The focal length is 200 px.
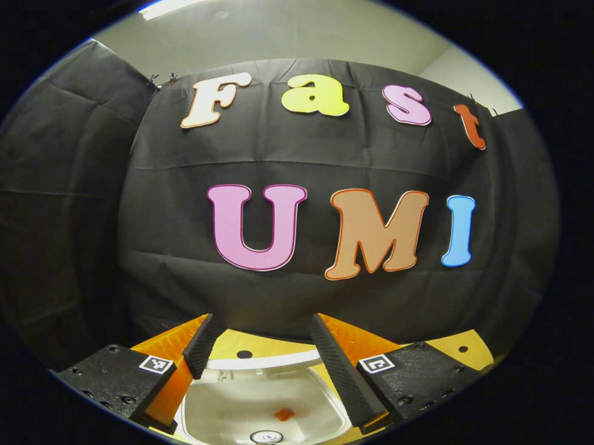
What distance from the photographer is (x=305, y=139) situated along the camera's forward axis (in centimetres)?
54.6

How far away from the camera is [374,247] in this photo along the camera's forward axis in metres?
0.542

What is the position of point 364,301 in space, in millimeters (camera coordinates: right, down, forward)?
(233, 291, 570)

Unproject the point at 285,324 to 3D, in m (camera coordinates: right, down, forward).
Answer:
(-0.027, 0.407, 0.600)

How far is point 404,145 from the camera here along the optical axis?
0.515 metres

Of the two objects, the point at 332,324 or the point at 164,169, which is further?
the point at 164,169

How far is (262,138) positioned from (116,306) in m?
0.945

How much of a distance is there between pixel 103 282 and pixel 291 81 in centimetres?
111.0

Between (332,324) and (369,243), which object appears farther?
(369,243)

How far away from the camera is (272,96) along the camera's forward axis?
54.4cm

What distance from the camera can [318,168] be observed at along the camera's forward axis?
21.42 inches

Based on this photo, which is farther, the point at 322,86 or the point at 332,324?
the point at 322,86

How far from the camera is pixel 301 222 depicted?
55.3 cm

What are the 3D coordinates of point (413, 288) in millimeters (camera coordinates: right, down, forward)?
(406, 249, 547)

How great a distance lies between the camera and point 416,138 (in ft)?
1.656

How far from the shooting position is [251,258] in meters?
0.575

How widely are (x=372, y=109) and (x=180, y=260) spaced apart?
2.917 ft

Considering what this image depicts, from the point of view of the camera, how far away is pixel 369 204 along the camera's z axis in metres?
0.514

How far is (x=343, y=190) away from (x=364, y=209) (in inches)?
3.38

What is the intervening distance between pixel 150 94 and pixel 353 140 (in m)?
0.923

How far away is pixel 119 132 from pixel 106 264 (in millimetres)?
591
